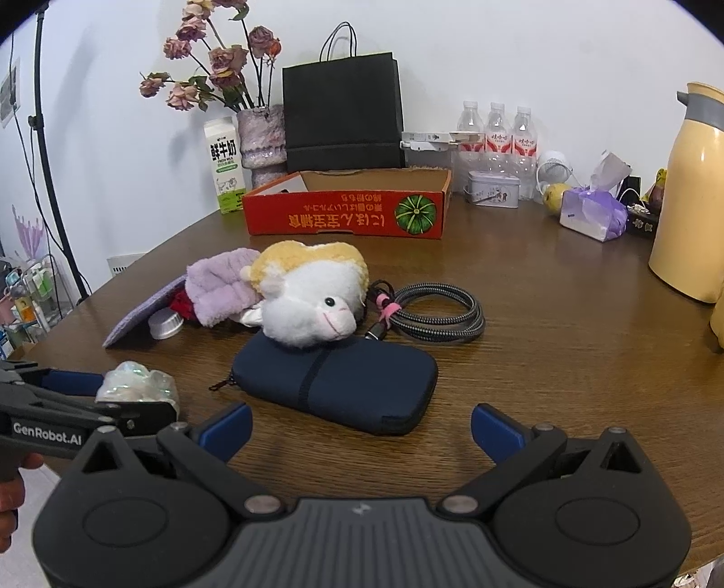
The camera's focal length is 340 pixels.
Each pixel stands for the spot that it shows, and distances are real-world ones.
Could you work out the distance between the spot at pixel <488, 57> and the spot at pixel <375, 119>? Answer in a sentence. Answer: Between the spot at pixel <488, 57> and the spot at pixel <375, 119>, the distance is 32.0 centimeters.
what depth is the spot at pixel <488, 57> at
Answer in a sentence. Answer: The photo places the spot at pixel <488, 57> at a depth of 53.0 centimeters.
Which has the larger distance to the camera, the spot at pixel <488, 192> or the spot at pixel <324, 334>? Answer in a sentence. Answer: Given the spot at pixel <488, 192> and the spot at pixel <324, 334>, the farther one from the lens is the spot at pixel <488, 192>.
How far back from the lens is the spot at pixel <101, 259>? Answer in a sentence. Answer: Seen from the camera, the spot at pixel <101, 259> lies at a depth of 112.0 centimeters.
From the camera's point of view, which is nearer: the spot at pixel <212, 351> or the spot at pixel <311, 423>? Answer in a sentence. Answer: Comparing the spot at pixel <212, 351> with the spot at pixel <311, 423>, the nearer to the camera is the spot at pixel <311, 423>.
Can you tell how far the spot at pixel <375, 119> is from the camera? Answer in a sentence. Answer: As far as I can tell, the spot at pixel <375, 119> is 58.3 centimeters from the camera.
